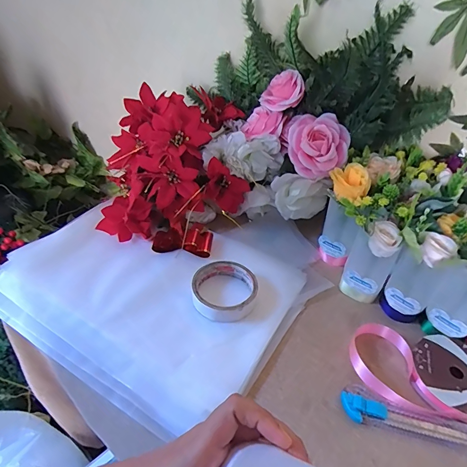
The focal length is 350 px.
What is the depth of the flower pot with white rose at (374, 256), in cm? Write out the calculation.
Edges: (387, 221), (354, 300)
Real size ≈ 11.6 cm
Apparent size = √((387 - 354)² + (300 - 221)²) = 86 px
Distance from the camera = focal length · real size / apparent size = 350 · 11.6 / 86 = 47.2 cm
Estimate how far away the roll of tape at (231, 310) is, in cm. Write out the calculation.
Edges: (191, 292), (257, 291)
Real size ≈ 8.8 cm
Apparent size = √((257 - 191)² + (292 - 291)²) = 66 px
Distance from the camera = focal length · real size / apparent size = 350 · 8.8 / 66 = 46.7 cm
